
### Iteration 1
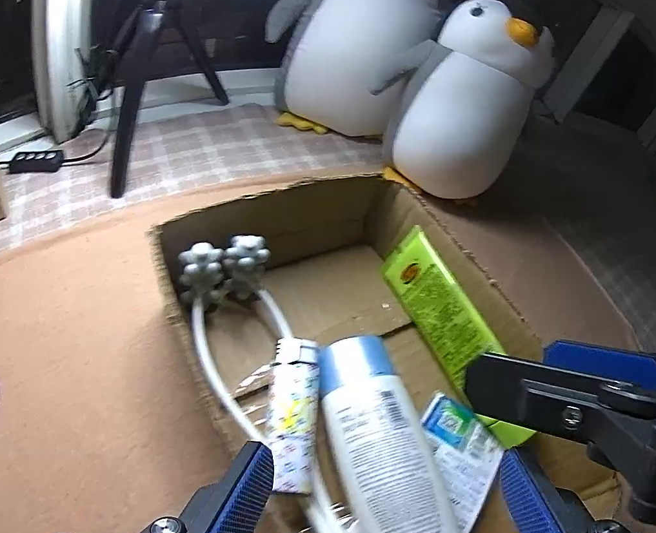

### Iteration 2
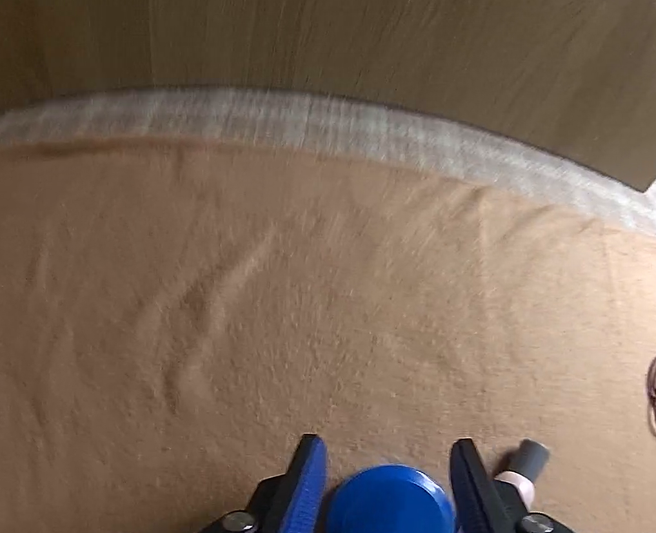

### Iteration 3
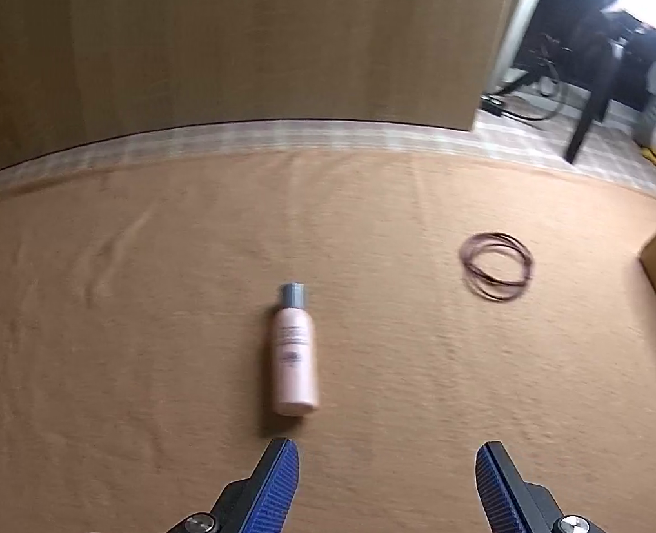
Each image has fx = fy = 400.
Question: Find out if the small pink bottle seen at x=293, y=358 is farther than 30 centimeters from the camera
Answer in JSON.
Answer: {"answer": false}

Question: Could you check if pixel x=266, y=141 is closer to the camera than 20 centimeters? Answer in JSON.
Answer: {"answer": false}

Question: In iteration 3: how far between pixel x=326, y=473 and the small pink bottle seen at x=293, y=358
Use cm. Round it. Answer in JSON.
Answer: {"answer_cm": 7}

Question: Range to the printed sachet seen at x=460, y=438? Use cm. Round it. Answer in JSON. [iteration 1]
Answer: {"answer_cm": 23}

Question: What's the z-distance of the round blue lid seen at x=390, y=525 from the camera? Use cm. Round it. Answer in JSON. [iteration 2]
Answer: {"answer_cm": 13}

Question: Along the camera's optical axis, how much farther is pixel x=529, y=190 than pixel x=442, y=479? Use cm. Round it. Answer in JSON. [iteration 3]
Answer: {"answer_cm": 16}

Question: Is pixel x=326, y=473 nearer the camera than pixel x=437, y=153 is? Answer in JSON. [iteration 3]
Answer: {"answer": true}

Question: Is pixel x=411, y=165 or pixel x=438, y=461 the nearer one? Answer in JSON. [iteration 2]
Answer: {"answer": "pixel x=438, y=461"}

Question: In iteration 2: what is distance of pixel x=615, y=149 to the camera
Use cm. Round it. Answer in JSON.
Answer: {"answer_cm": 24}

